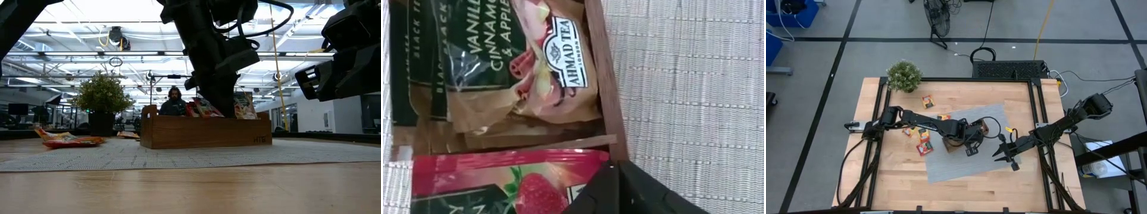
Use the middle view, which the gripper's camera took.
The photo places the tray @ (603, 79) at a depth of 4.3 inches.
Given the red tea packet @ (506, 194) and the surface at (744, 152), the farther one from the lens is the surface at (744, 152).
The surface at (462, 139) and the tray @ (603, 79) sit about 2.4 inches from each other.
